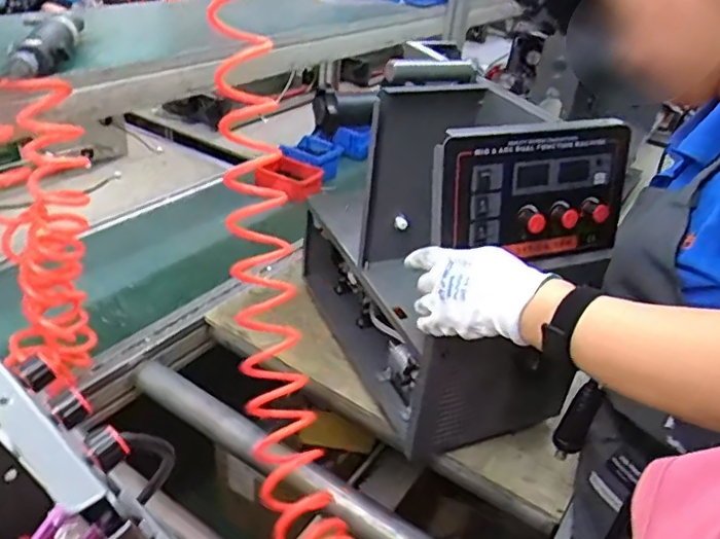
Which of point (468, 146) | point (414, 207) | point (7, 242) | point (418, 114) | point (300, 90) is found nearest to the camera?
point (468, 146)

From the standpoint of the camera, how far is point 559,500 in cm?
73.5

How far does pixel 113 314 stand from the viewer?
0.963 meters

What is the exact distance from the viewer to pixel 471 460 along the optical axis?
2.527 feet

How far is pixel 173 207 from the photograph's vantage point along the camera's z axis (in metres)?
1.295

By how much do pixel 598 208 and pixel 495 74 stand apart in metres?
1.905

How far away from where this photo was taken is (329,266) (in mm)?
1056

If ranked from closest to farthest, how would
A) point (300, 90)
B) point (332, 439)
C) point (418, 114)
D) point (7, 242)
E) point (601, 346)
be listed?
point (601, 346), point (7, 242), point (418, 114), point (332, 439), point (300, 90)

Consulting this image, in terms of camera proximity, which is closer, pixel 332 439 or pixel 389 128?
pixel 389 128

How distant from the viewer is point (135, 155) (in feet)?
4.833

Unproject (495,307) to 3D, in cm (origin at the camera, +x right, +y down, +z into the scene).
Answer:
(12.1, 3.4, 54.5)

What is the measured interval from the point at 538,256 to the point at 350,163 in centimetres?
103.1

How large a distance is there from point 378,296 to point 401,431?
0.179m

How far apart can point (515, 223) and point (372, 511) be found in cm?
37.8

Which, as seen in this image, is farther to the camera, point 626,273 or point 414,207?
point 414,207

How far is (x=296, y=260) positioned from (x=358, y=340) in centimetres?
24.3

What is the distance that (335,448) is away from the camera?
4.141ft

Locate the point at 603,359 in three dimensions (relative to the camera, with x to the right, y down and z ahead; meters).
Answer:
(0.176, 0.065, 0.439)

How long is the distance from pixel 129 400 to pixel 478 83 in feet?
2.150

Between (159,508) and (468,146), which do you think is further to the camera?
(159,508)

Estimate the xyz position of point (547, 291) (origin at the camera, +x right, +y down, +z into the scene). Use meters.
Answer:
(0.153, 0.018, 0.495)

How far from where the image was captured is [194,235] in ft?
4.116

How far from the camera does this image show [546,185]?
0.641 m
